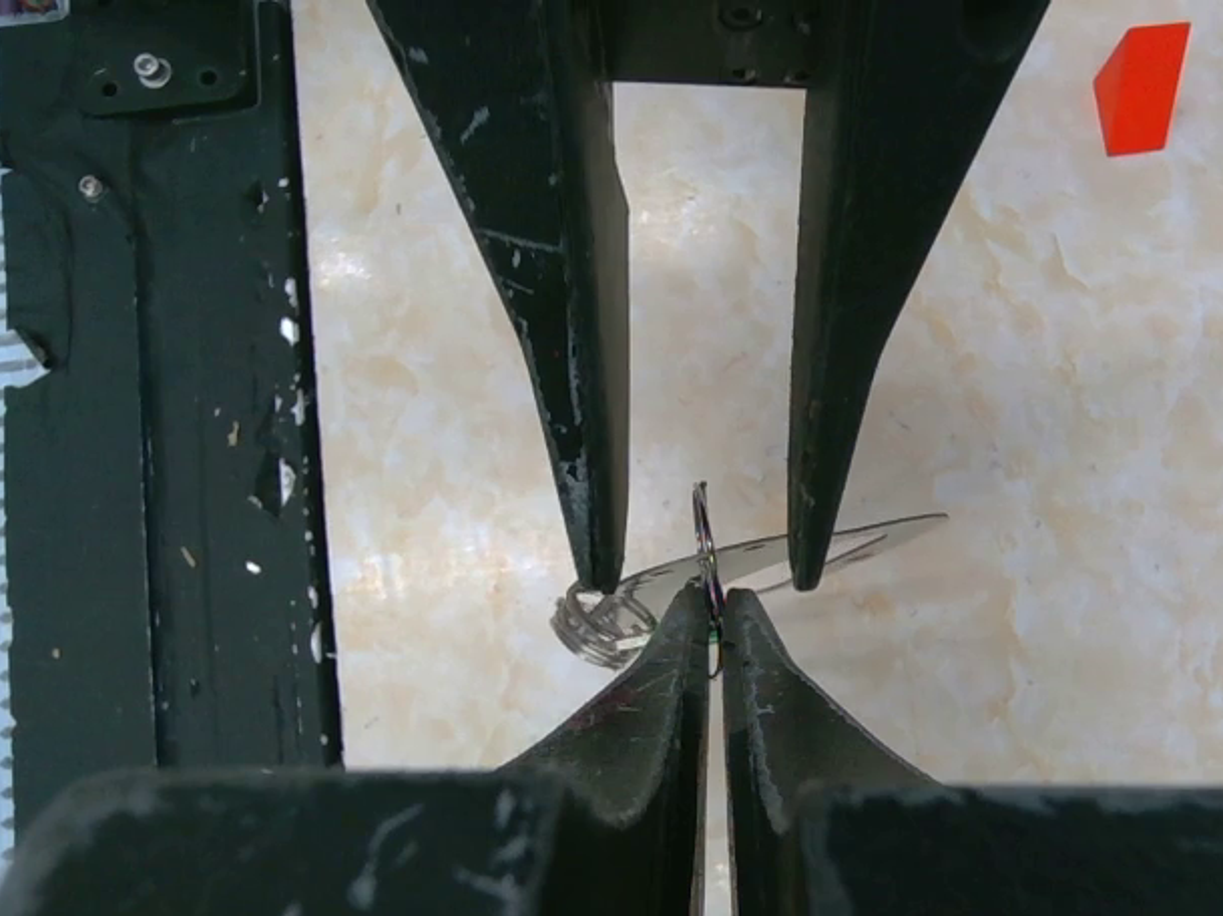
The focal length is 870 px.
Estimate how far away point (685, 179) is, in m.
0.359
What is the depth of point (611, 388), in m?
0.118
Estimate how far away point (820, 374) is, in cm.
10.3
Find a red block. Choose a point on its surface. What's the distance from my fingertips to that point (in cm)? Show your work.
Where the fingertips would meet: pixel (720, 608), depth ~ 14.9 cm
Red block: pixel (1135, 85), depth ~ 34.4 cm
Ahead = object depth - fingertip depth = 34.4 - 14.9 = 19.5 cm
Right of the fingertips ~ 16.1 cm
Down from the fingertips ~ -18.1 cm
Straight-line distance = sqrt(ahead**2 + right**2 + down**2) = sqrt(19.5**2 + 16.1**2 + (-18.1)**2) = 31.1 cm
